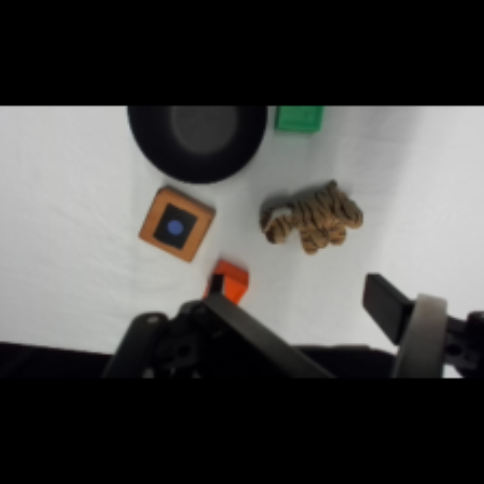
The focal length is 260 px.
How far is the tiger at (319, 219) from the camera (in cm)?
34.9
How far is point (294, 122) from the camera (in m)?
0.334
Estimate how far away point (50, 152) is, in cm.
40.4
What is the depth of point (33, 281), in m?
0.478
